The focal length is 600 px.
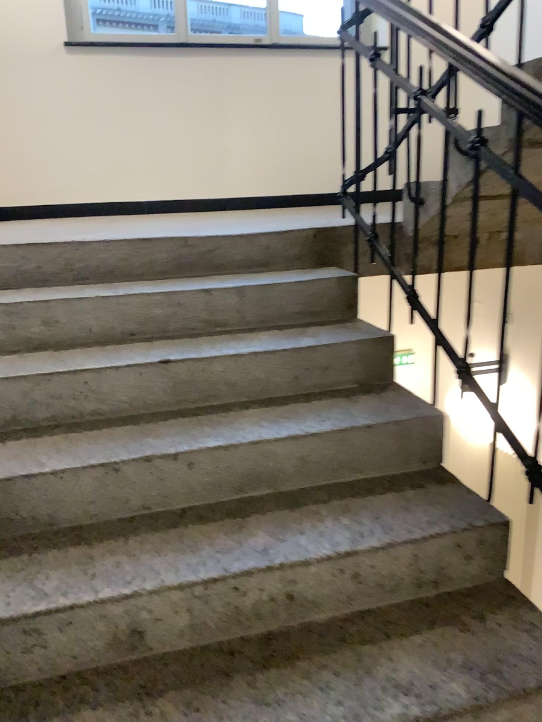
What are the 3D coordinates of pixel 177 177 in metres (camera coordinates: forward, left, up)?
(4.28, 0.65, 1.25)

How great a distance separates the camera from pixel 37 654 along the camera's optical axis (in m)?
1.17

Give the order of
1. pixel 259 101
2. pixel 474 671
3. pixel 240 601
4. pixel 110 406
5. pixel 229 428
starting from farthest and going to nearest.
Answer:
1. pixel 259 101
2. pixel 110 406
3. pixel 229 428
4. pixel 240 601
5. pixel 474 671

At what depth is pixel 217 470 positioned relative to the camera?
150 centimetres

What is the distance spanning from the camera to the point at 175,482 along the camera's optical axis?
148 cm

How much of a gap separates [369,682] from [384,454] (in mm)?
605

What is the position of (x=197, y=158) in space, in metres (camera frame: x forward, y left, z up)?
(4.28, 0.51, 1.39)

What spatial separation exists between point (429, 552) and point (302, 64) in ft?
12.7

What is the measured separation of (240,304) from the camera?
202cm

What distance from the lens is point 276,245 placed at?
7.55 ft

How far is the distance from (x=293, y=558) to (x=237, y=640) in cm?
20

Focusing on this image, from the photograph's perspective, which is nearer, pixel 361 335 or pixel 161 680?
pixel 161 680

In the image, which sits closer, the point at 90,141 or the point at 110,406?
the point at 110,406

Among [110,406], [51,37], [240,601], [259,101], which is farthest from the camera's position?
[259,101]

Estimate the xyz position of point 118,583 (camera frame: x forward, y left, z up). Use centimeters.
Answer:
(121, 30, -46)

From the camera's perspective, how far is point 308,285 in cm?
208

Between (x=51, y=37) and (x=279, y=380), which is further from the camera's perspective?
(x=51, y=37)

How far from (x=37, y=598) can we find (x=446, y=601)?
872 mm

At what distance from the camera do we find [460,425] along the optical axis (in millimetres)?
4477

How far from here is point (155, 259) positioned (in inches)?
86.1

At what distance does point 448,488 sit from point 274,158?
3394 mm

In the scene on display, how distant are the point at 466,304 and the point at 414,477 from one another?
546mm

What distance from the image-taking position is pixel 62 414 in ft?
5.40
